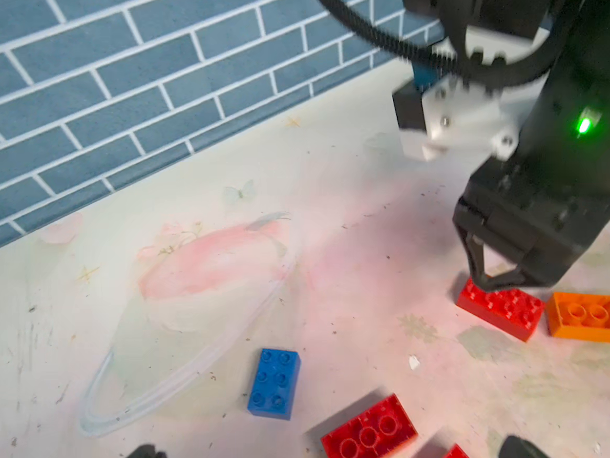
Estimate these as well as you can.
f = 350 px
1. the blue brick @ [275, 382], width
roughly 1.4 in
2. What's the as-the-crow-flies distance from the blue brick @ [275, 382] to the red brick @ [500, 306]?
roughly 7.7 in
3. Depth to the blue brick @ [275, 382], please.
roughly 11.1 in
